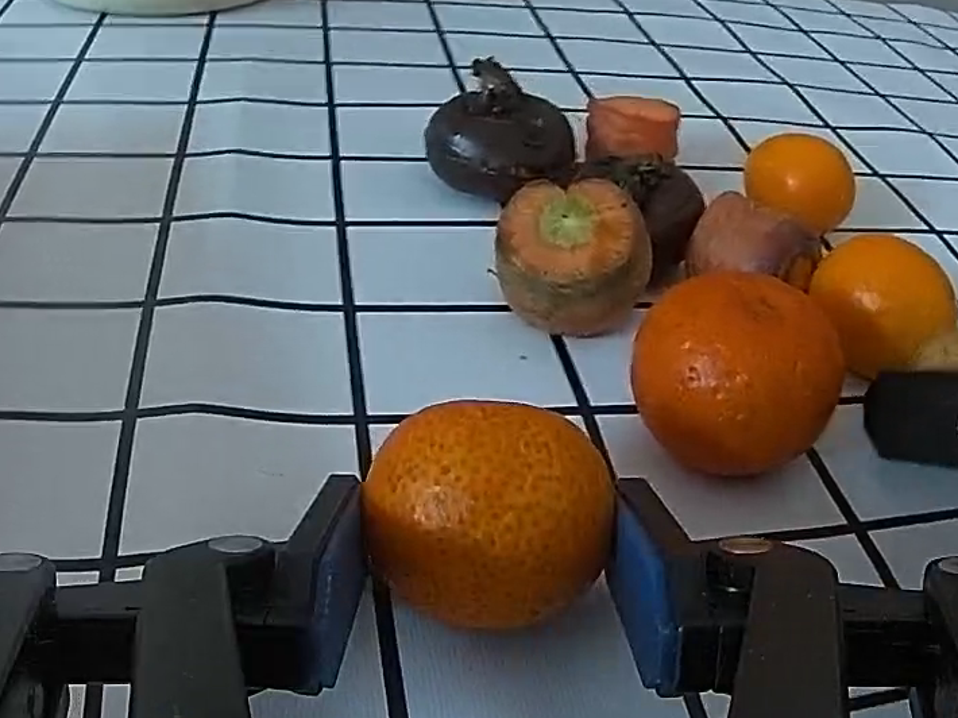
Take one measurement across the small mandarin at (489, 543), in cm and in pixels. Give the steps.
Physical size ≈ 3.3 cm
Edges: (489, 401), (489, 632)
Size in the image = 632 - 401 = 231 px
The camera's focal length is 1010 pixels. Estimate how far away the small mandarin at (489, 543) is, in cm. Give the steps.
Depth = focal length × physical size / size in the image = 1010 × 3.3 / 231 = 14.4 cm
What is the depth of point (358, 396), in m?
0.212
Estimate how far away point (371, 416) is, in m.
0.208
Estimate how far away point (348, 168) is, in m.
0.305
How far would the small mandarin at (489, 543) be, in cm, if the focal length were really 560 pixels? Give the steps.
Depth = focal length × physical size / size in the image = 560 × 3.3 / 231 = 8.0 cm
